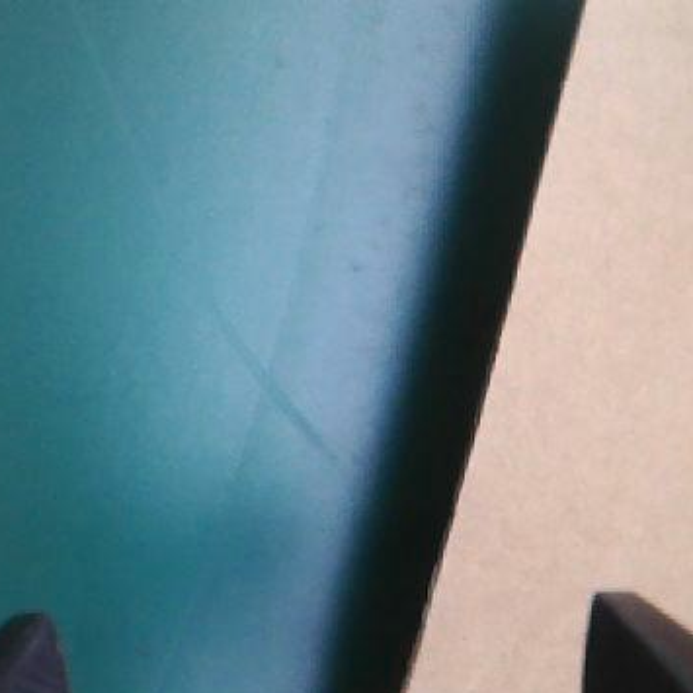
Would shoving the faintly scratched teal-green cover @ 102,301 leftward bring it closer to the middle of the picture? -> no
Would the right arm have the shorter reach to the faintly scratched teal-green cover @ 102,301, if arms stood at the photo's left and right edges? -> no
